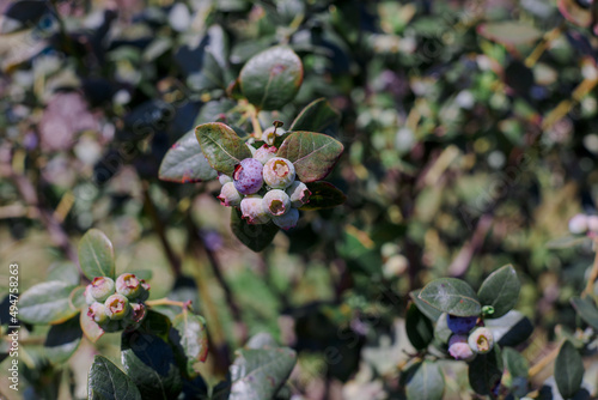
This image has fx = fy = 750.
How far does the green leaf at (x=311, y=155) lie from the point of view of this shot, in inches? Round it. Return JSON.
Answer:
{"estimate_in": 11}
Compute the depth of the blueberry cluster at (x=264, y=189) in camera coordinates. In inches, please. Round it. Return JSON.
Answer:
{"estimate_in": 11}
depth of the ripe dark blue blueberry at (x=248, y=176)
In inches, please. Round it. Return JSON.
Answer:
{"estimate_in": 11}
